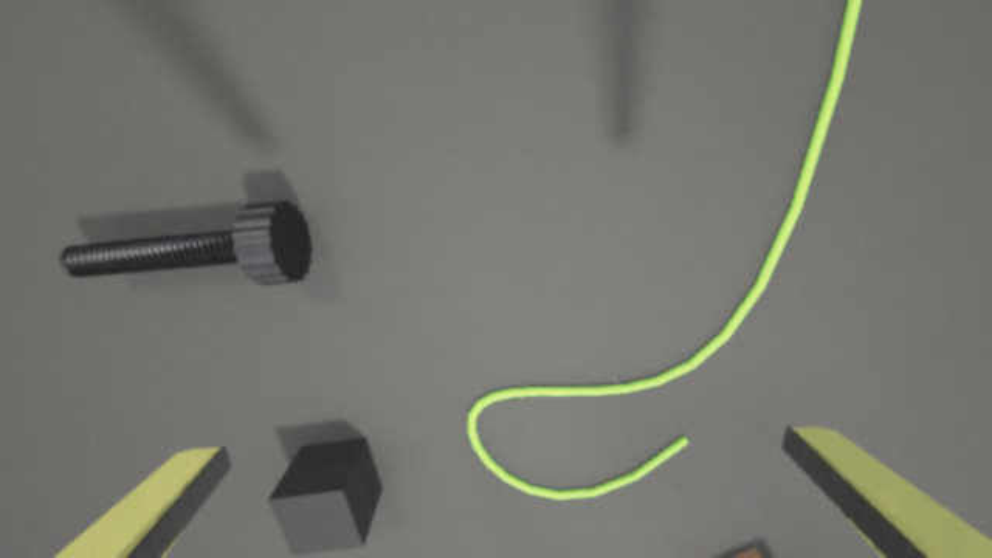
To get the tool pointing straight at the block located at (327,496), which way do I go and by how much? left: 6.7 centimeters / down: 8.1 centimeters
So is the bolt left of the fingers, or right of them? left
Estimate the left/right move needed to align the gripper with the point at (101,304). left: 16.1 centimeters
